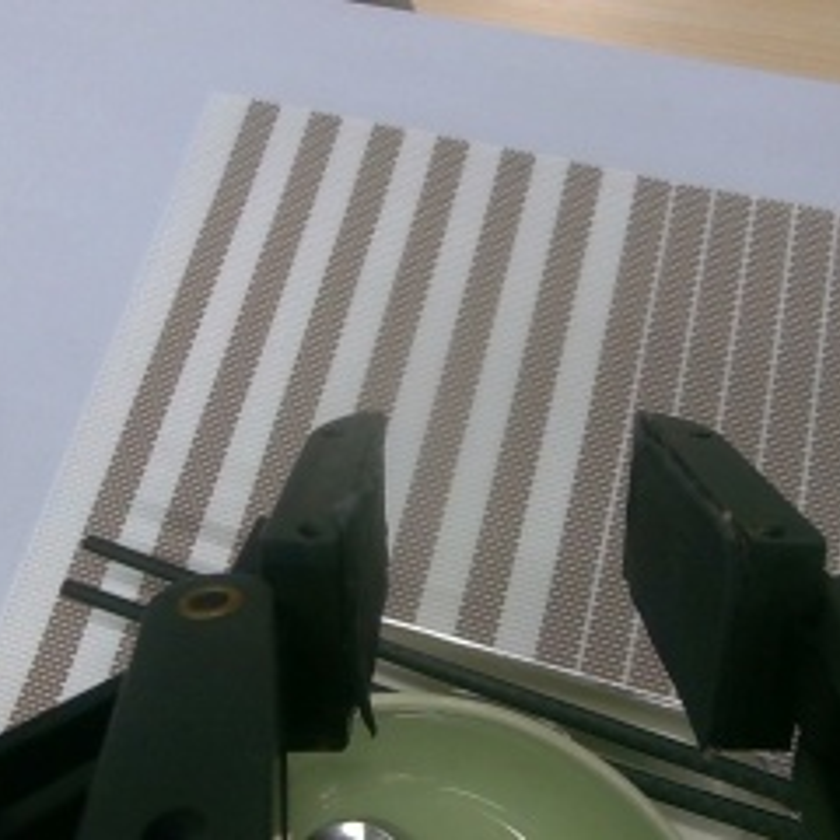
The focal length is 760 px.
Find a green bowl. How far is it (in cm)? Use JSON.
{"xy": [474, 775], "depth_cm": 17.7}
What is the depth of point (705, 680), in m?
0.076
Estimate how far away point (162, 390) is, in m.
0.235
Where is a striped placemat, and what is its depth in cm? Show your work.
Location: (495, 292)
Endpoints: (487, 148), (513, 652)
Apparent span = √((513 − 487)² + (652 − 148)²) = 505 px
Actual span ≈ 16.0 cm
Depth = focal length × actual span / apparent span = 760 × 16.0 / 505 = 24.1 cm
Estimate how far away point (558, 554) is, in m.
0.214
